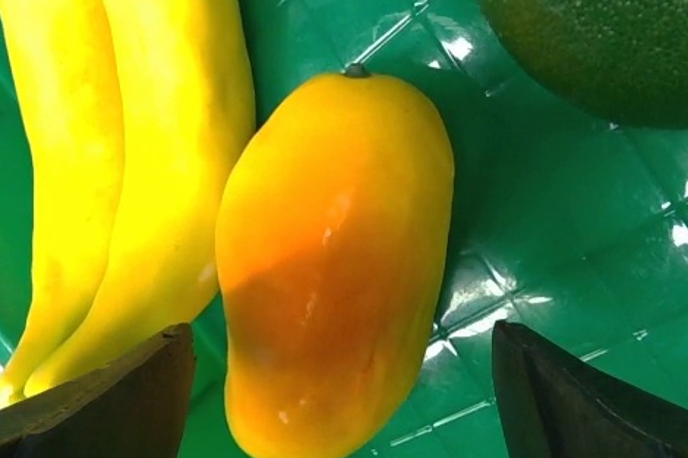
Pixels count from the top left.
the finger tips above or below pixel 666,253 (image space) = below
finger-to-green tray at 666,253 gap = 9.1 cm
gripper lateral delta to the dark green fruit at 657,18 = right 5.0 cm
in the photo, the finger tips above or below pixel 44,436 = above
